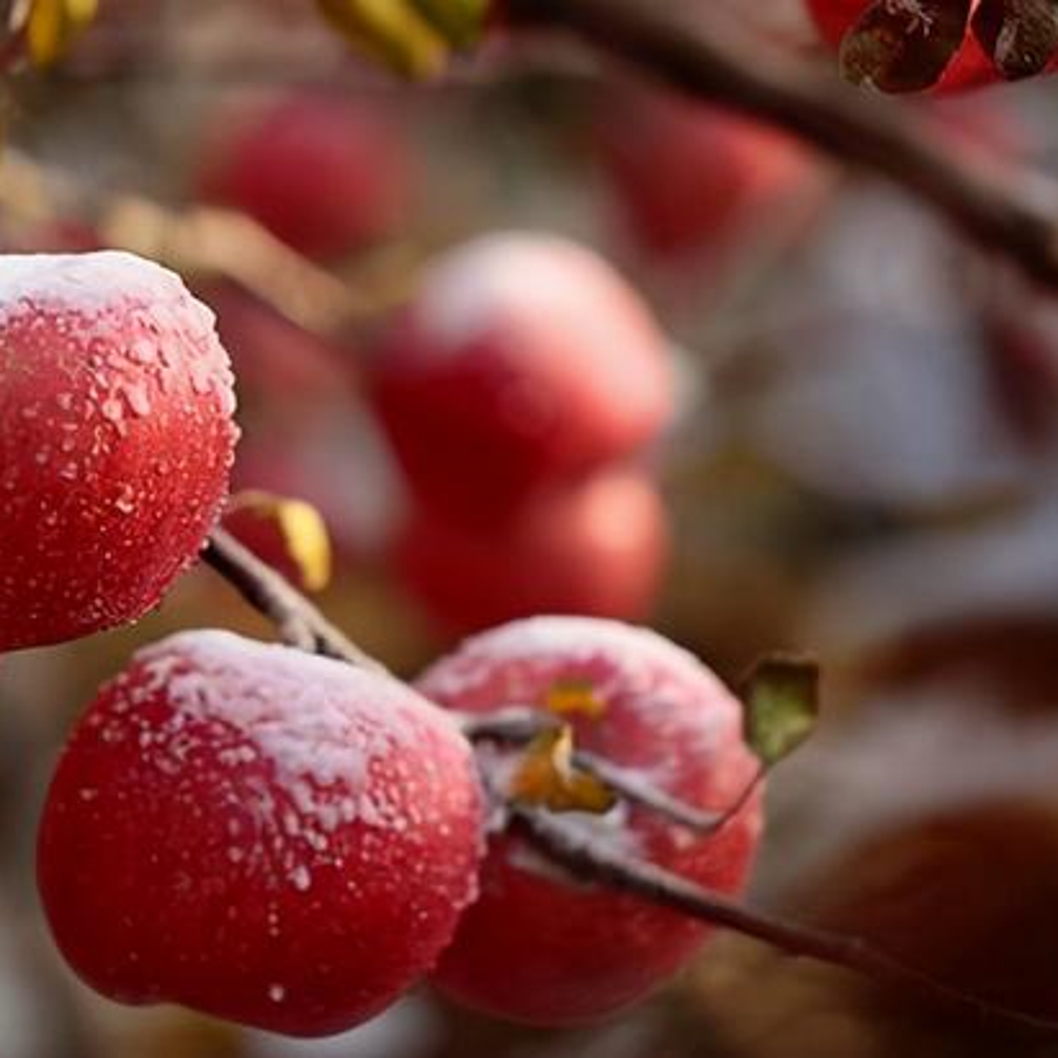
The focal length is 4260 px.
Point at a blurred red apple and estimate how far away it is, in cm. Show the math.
Pixel: (315, 171)
Endpoints: (207, 158), (413, 184)
Size in the image = sqrt((413 - 207)**2 + (184 - 158)**2) = 208 px
True size ~ 7.7 cm
Depth = focal length * true size / size in the image = 4260 * 7.7 / 208 = 157.7 cm
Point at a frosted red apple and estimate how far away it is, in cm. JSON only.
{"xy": [1, 449], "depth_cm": 68.0}
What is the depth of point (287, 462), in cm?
139.6
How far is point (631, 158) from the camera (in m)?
1.62
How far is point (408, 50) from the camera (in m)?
0.89
